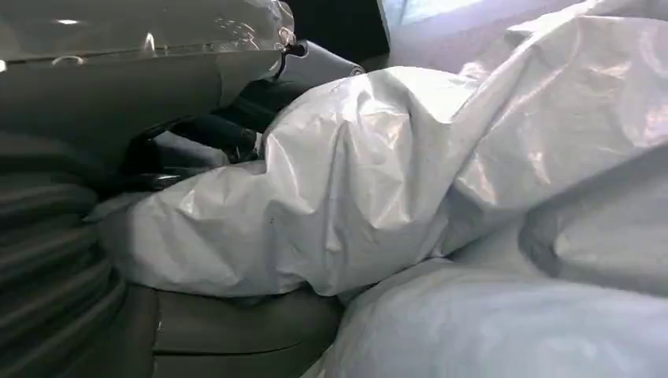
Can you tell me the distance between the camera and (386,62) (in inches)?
9.87

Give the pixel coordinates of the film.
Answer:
[354, 181]
